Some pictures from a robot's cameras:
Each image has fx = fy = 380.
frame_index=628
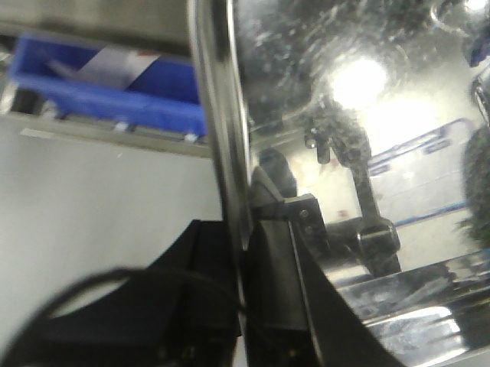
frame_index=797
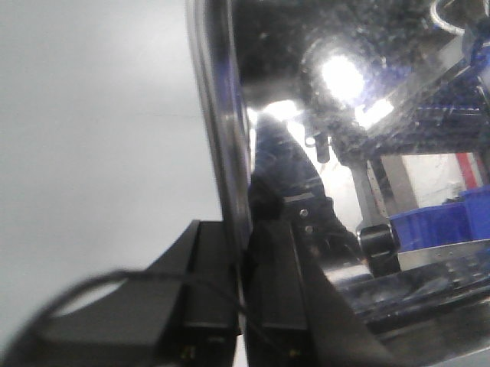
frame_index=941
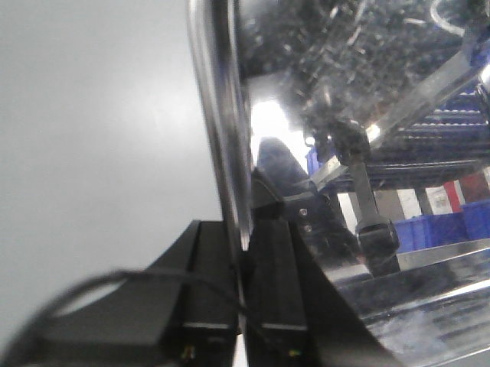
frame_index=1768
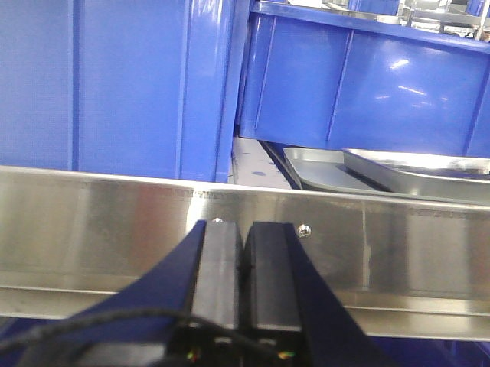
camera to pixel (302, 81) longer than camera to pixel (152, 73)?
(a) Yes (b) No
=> (a) Yes
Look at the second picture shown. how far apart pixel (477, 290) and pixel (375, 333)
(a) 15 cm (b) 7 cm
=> (b) 7 cm
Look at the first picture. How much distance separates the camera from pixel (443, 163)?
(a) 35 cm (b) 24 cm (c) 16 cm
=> (c) 16 cm
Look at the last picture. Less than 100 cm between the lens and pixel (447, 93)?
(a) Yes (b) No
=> (a) Yes
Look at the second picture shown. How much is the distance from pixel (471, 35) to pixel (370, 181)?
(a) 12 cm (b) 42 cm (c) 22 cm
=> (a) 12 cm
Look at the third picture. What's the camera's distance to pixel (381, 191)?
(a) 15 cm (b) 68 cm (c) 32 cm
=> (c) 32 cm
